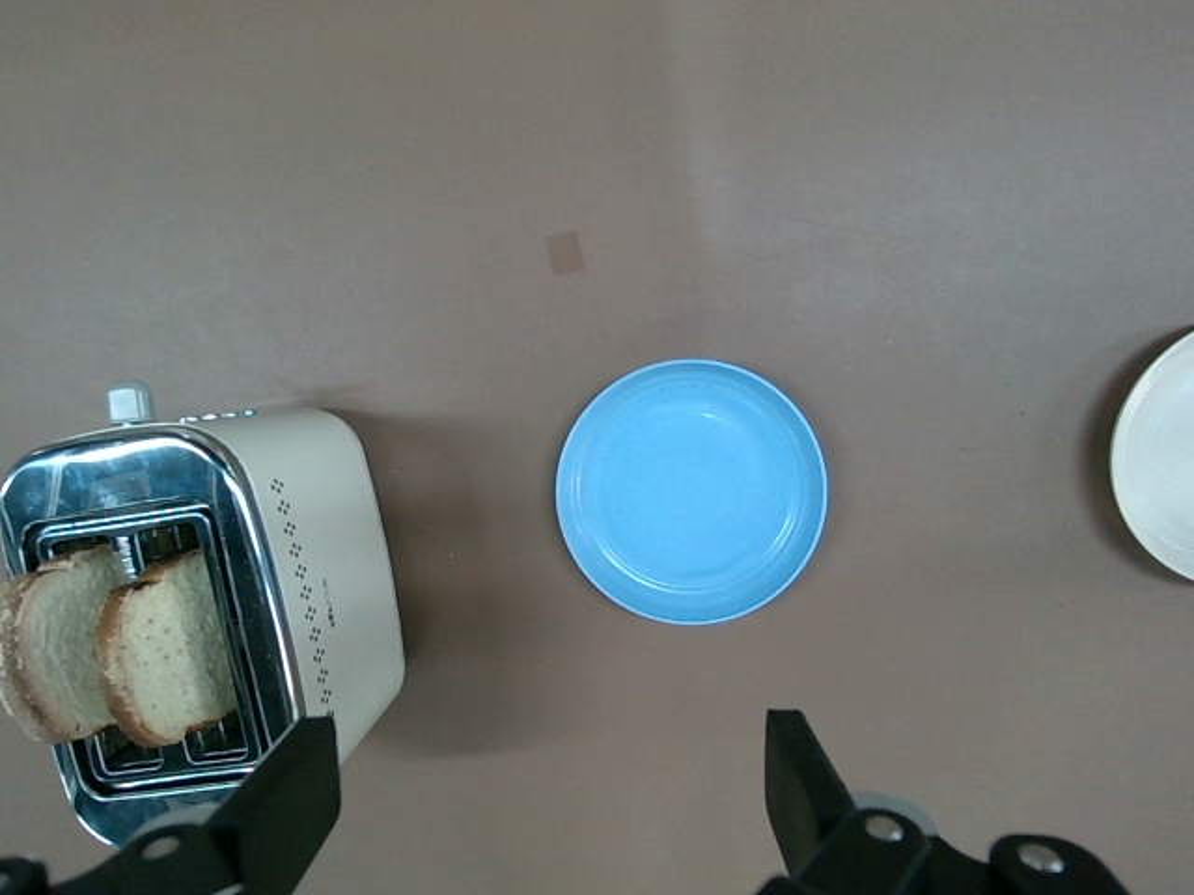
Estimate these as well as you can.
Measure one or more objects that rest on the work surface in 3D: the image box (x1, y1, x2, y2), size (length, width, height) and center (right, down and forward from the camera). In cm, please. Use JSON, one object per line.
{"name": "blue plate", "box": [556, 360, 828, 625], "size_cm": [19.5, 19.5, 1.7], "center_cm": [7.1, 3.6, 54.8]}

